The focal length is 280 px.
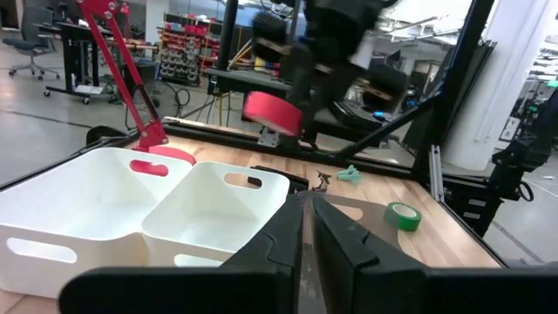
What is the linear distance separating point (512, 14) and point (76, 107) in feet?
17.57

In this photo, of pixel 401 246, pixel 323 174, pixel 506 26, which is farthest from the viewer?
pixel 506 26

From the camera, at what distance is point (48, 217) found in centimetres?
31.9

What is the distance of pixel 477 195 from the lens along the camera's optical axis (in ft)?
2.63

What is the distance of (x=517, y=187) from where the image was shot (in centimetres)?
78.5

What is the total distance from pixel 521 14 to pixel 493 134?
1.45m

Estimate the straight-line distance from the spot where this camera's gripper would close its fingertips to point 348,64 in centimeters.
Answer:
23.1

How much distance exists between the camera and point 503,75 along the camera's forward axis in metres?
3.50

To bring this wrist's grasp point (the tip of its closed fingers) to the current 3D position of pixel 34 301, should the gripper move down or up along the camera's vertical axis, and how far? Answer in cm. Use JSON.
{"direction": "down", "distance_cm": 11.4}

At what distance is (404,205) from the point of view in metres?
0.58

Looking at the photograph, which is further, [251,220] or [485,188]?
[485,188]

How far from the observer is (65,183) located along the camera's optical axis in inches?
13.24

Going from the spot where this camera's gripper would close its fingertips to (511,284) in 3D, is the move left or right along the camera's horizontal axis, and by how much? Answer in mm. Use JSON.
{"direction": "right", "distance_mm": 19}

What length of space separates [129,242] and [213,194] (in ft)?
0.64

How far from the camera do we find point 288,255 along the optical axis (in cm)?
6.3

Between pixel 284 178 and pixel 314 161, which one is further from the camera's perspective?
pixel 314 161

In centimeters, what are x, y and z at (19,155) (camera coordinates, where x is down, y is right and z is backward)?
(-3.1, -198.7, -211.8)

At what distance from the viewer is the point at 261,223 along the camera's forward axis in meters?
0.43

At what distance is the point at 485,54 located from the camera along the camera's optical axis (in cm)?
368.5

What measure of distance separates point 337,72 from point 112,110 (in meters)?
3.88

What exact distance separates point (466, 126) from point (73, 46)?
5264 millimetres

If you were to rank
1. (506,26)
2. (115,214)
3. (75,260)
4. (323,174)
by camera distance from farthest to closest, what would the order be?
(506,26), (323,174), (115,214), (75,260)

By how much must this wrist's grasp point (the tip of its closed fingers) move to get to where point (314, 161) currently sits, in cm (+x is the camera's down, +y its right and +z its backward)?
(-1.4, 8.2, -68.2)

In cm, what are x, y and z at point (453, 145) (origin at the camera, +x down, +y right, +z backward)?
(-20.8, 245.1, -398.7)

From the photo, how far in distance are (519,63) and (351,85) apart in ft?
14.13

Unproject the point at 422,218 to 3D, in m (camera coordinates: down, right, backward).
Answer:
(0.122, 0.294, -0.586)

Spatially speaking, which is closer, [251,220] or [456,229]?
[251,220]
